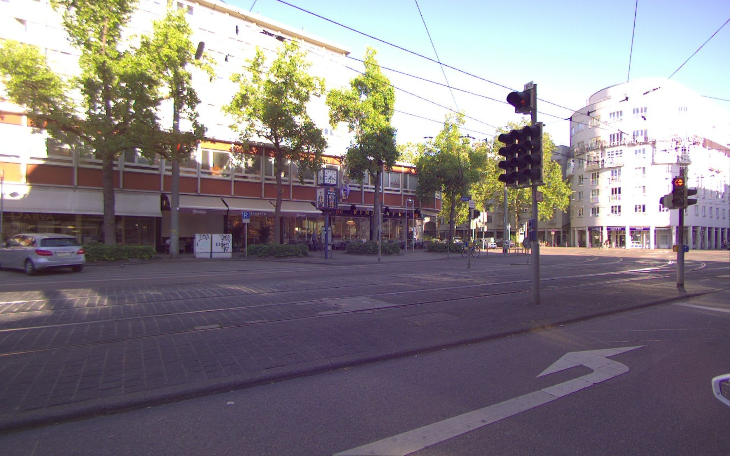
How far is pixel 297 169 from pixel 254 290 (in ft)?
60.3

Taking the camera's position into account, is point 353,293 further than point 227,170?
No

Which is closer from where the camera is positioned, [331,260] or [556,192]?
[331,260]

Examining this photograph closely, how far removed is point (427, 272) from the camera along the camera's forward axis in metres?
13.4

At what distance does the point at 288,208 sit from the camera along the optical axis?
90.1 feet

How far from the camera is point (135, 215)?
86.6 feet

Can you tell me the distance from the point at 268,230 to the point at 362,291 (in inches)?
933

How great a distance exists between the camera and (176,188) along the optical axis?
25265mm

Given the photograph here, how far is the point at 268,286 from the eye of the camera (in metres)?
9.52

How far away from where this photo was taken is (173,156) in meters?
20.0

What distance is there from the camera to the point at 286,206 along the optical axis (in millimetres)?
27569

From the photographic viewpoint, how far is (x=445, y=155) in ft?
112

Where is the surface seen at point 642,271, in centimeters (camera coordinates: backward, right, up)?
(-1413, 1038, -149)

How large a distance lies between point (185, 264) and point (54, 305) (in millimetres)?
11714

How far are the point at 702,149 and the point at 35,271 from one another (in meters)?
83.0

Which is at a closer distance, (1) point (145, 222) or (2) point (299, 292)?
(2) point (299, 292)

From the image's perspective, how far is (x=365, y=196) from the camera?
33.7 meters

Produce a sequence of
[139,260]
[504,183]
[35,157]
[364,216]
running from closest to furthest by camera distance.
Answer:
[504,183], [139,260], [35,157], [364,216]

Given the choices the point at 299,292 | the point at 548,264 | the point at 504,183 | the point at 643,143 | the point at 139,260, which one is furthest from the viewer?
the point at 643,143

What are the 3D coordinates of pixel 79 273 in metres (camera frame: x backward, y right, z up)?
(-14.46, -11.12, -1.60)

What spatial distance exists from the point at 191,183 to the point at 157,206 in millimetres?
3053

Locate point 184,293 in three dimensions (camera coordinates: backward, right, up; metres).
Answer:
(-8.42, -4.13, -1.35)

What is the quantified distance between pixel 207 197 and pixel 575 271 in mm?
22717
